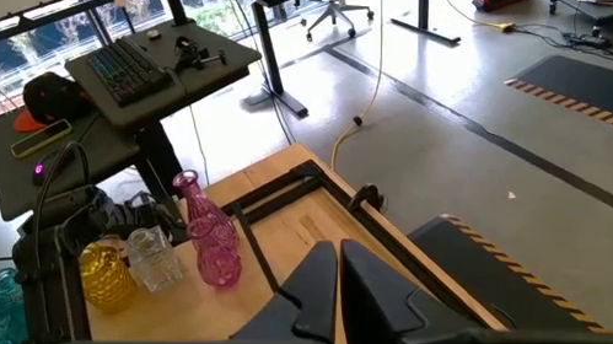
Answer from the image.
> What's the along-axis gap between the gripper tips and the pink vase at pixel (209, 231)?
Looks like 35 cm.
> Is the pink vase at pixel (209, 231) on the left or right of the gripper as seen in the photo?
The pink vase at pixel (209, 231)? left.
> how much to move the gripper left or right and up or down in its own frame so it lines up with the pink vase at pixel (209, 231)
Move 12 cm to the left and 17 cm down.
